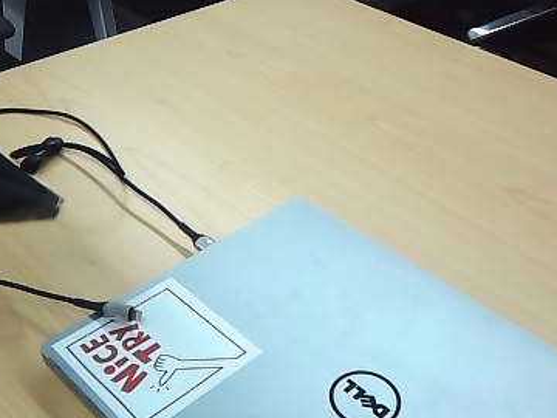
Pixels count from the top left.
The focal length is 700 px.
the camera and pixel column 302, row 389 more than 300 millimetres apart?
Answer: yes
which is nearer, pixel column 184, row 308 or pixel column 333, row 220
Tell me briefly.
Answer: Pixel column 184, row 308 is nearer the lens.
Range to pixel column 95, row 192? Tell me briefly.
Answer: About 574 millimetres from the camera.
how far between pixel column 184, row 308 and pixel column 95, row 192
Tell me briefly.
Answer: Estimated: 178 millimetres.
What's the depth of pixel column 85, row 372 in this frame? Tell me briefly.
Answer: Close to 398 millimetres.
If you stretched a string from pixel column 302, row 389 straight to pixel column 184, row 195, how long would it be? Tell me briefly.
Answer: Close to 232 millimetres.
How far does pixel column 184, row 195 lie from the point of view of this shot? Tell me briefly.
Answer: About 576 millimetres.
